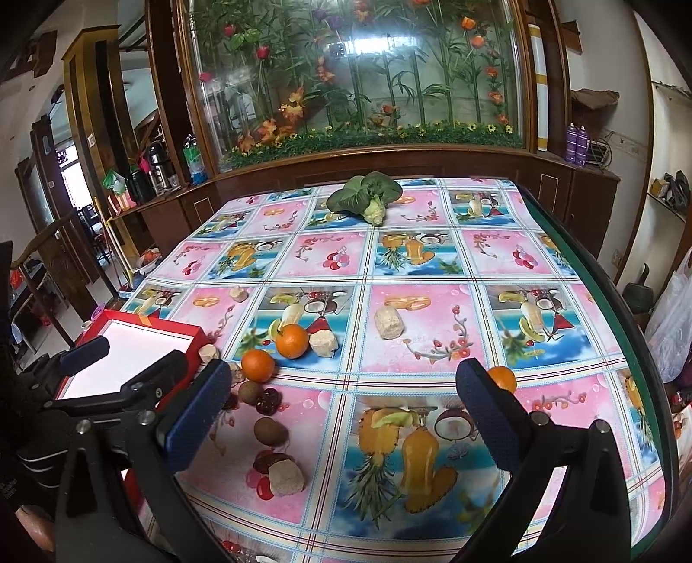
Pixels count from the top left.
<question>Tell me if point (251, 313) is nearer to the camera than 20 centimeters. Write 1 for yes and 0 for no.</question>
<answer>0</answer>
<question>How far off is point (395, 97) from point (261, 475), in cm? Digits only.</question>
<answer>144.1</answer>
<question>How distant is point (414, 142) from point (251, 313), in cm? Digits only.</question>
<answer>120.1</answer>
<question>Depth to point (261, 475), please. In cm, please. Digits only.</question>
<answer>16.9</answer>
